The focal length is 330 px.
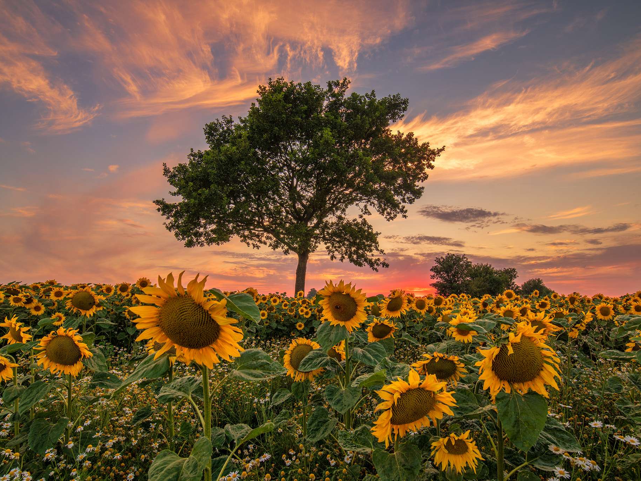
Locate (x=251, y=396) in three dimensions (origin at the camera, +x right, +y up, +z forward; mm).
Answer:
(-908, -2041, 4268)

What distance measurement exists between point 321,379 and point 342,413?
1.31m

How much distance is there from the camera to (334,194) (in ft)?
73.3

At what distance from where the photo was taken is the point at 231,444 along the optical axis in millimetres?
3328

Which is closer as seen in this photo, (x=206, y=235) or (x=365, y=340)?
(x=365, y=340)

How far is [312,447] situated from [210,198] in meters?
17.2

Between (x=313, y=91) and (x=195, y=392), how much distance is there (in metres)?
21.5

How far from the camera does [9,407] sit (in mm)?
3298

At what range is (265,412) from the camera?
3736mm

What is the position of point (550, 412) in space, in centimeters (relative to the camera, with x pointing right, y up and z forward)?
(249, -185, 358)

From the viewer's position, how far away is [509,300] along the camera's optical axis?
7.39m

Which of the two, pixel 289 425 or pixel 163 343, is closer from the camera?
pixel 163 343

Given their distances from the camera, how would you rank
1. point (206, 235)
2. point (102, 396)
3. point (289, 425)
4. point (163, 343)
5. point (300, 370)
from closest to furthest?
1. point (163, 343)
2. point (300, 370)
3. point (102, 396)
4. point (289, 425)
5. point (206, 235)

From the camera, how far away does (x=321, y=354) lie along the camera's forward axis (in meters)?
2.62

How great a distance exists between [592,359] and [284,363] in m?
7.22

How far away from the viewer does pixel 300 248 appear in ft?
66.5

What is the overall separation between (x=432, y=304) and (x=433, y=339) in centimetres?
83

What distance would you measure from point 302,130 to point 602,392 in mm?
19549

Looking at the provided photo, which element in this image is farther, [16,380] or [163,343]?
[16,380]

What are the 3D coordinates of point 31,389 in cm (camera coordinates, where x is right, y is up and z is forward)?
(-236, -121, 262)

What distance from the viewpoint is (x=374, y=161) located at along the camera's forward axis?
20907 mm

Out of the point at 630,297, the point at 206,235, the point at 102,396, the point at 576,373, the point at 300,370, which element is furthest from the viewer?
the point at 206,235

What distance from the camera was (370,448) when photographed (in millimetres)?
2069
